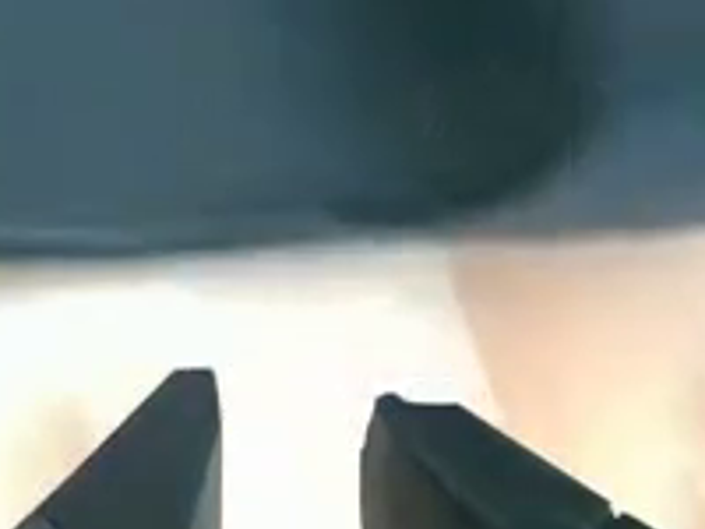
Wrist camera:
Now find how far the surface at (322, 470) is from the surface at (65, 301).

Roughly 39 millimetres.

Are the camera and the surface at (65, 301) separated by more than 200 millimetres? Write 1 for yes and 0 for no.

0

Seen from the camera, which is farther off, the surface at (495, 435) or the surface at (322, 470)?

The surface at (322, 470).

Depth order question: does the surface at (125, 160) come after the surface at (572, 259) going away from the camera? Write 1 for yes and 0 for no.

0

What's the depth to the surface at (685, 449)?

Roughly 169 millimetres.

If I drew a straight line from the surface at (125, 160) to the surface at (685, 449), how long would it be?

Roughly 94 millimetres.

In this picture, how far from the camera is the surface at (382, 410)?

Roughly 98 millimetres.

